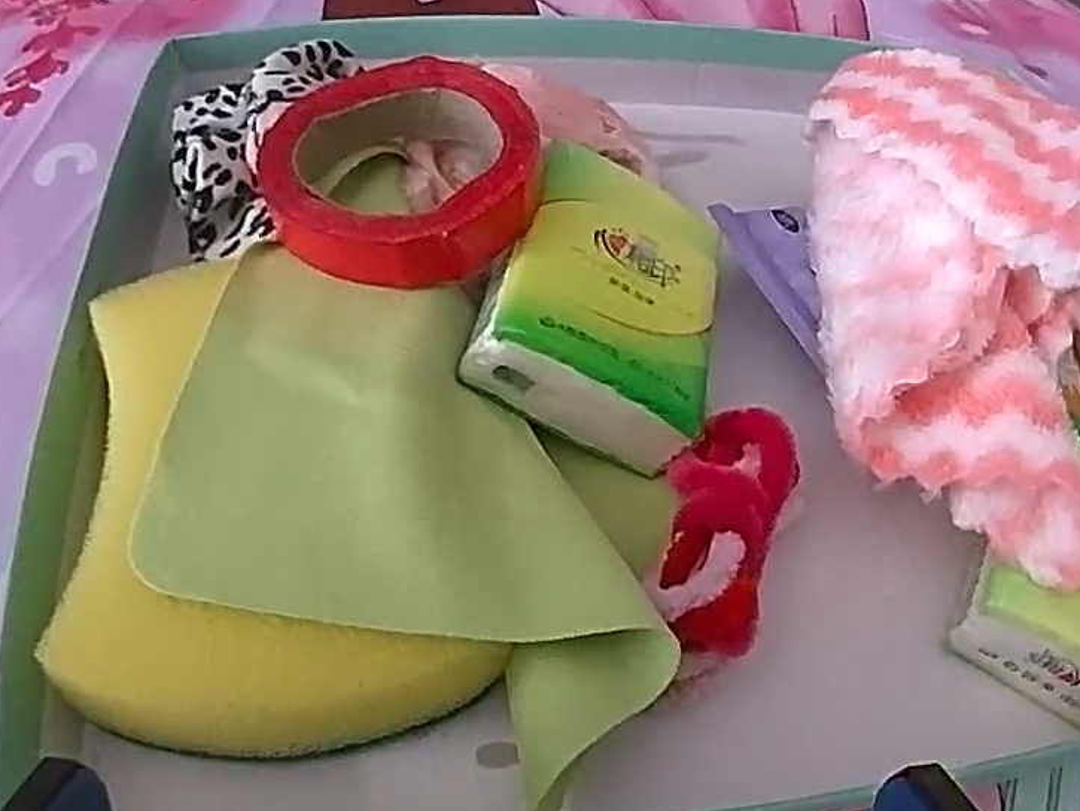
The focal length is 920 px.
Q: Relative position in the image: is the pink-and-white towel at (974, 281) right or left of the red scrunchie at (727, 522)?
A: right
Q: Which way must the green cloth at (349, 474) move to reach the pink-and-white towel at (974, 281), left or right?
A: right
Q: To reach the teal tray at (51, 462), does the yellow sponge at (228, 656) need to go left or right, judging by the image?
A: left
